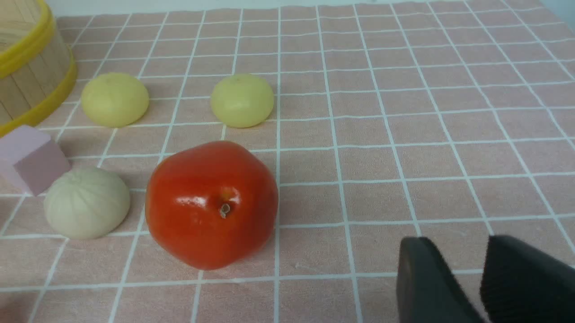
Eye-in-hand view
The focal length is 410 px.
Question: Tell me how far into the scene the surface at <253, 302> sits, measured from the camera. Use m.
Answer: 0.247 metres

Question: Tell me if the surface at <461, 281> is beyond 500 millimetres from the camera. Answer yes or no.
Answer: No

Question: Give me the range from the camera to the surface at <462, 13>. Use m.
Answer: 0.512 metres

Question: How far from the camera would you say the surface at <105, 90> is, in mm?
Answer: 351 millimetres

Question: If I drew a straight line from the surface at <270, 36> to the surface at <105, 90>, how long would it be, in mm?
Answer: 211 millimetres

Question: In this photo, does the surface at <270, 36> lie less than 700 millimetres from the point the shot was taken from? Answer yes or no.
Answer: Yes

